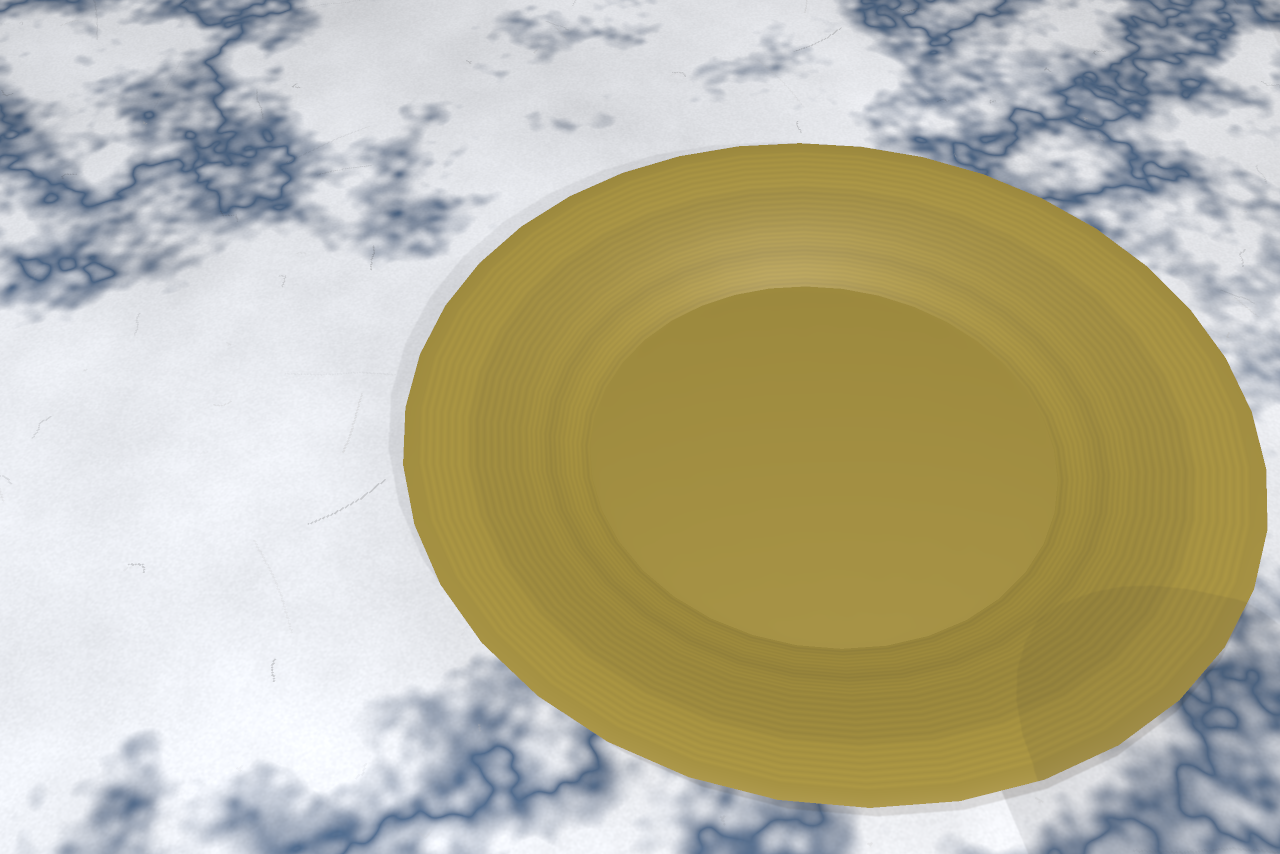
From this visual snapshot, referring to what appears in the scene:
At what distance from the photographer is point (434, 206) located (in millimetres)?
355

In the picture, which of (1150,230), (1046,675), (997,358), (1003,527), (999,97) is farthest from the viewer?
(999,97)

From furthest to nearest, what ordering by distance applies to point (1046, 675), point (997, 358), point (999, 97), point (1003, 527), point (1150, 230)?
point (999, 97), point (1150, 230), point (997, 358), point (1003, 527), point (1046, 675)

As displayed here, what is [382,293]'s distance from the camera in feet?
1.097

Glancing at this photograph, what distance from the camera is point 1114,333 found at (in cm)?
30.8

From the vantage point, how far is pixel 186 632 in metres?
0.273

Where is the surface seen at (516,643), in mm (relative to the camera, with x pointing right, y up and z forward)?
(-23, -40, 252)

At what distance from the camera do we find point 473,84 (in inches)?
15.30

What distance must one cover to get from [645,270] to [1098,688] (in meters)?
0.140

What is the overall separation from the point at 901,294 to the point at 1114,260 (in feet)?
0.160

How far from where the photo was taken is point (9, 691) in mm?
264

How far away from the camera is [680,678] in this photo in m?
0.252

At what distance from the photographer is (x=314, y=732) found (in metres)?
0.258

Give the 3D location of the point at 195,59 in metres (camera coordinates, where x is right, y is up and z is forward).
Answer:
(-0.128, 0.106, 0.397)

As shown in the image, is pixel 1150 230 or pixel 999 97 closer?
pixel 1150 230

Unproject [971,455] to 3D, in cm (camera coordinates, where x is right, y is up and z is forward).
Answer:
(7.1, -0.6, 29.6)

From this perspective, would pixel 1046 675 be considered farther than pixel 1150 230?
No

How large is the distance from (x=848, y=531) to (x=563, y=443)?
0.207ft

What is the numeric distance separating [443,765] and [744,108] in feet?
0.681

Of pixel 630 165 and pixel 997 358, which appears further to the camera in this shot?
pixel 630 165

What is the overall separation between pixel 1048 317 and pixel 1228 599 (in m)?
0.082

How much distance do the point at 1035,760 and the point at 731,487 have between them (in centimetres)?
8.5

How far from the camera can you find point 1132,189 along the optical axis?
0.359 meters
